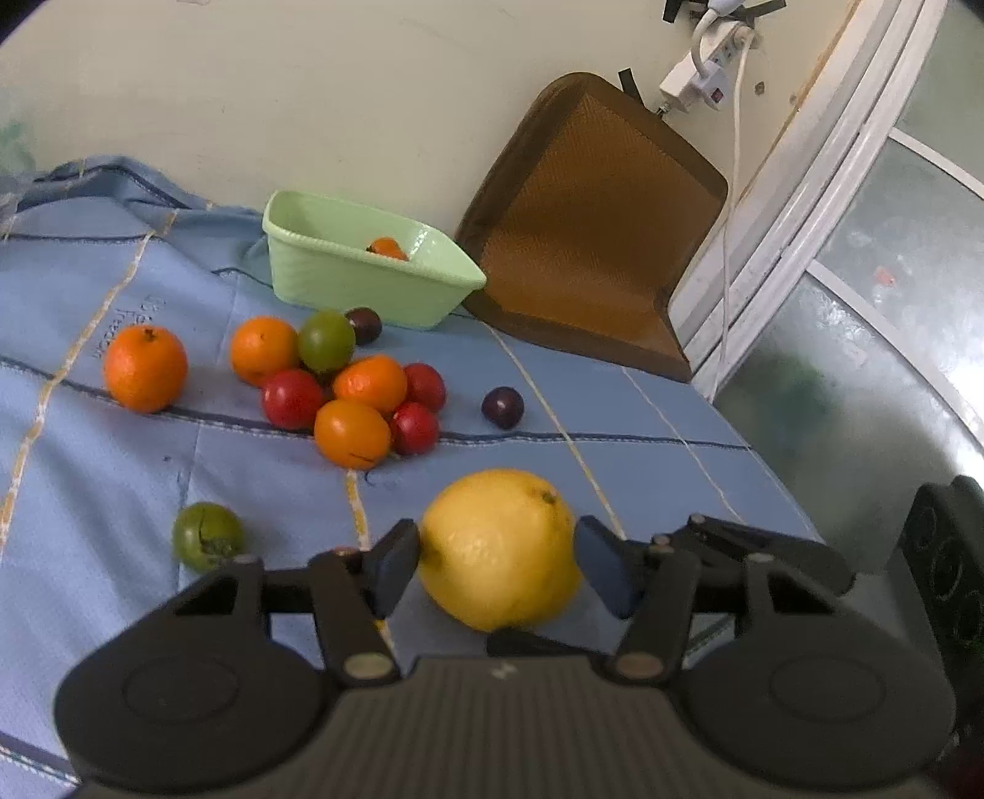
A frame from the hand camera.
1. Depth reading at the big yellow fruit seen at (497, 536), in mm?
137 mm
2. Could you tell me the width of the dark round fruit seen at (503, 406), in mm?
25 mm
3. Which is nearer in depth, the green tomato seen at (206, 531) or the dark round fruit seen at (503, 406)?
the green tomato
